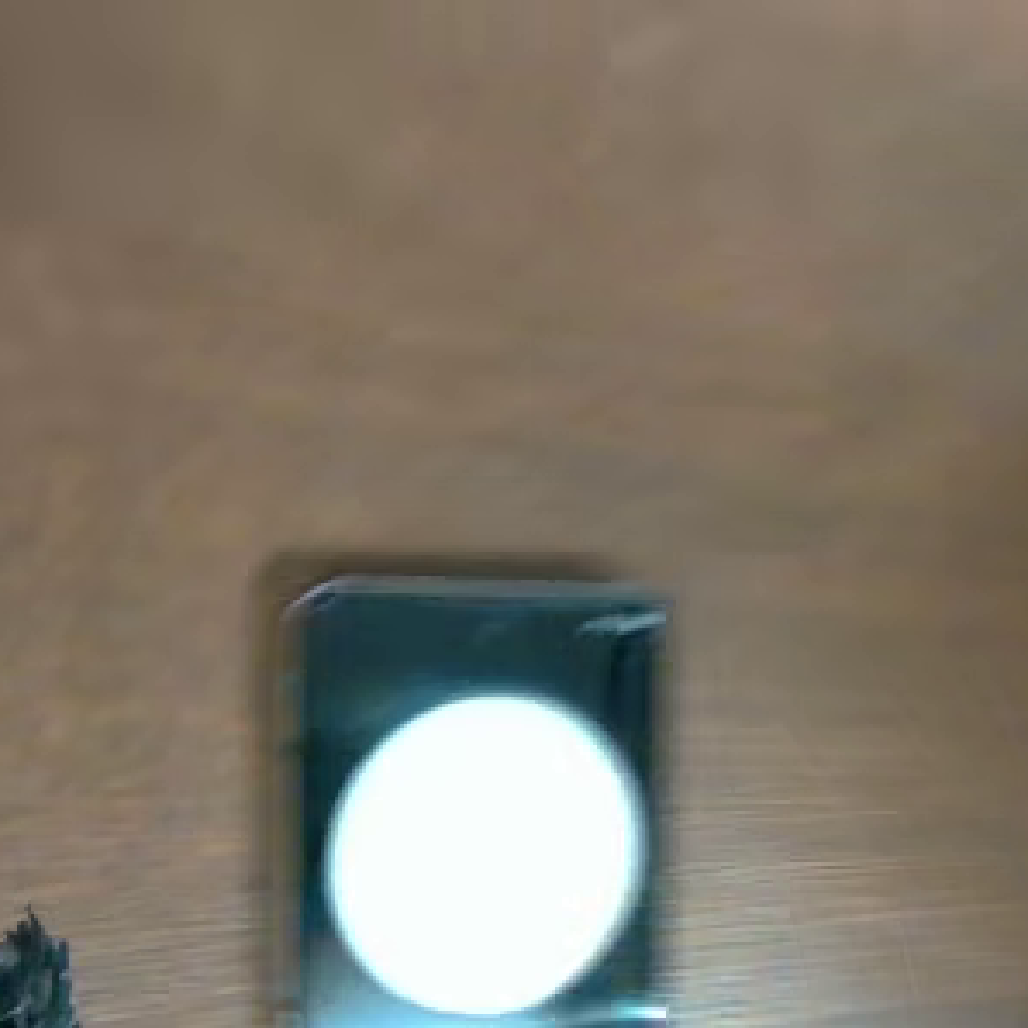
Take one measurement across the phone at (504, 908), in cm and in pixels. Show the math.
Physical size ~ 6.9 cm
Edge pixels: (288, 908), (660, 908)
Size in the image = 660 - 288 = 372 px
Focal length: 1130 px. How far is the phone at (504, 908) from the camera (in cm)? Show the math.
Distance from the camera = focal length * physical size / size in the image = 1130 * 6.9 / 372 = 21.0 cm
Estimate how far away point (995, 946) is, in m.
0.26
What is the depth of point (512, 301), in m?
0.21
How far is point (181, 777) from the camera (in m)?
0.18
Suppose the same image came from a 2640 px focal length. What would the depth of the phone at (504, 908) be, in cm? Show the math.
Distance from the camera = focal length * physical size / size in the image = 2640 * 6.9 / 372 = 49.0 cm
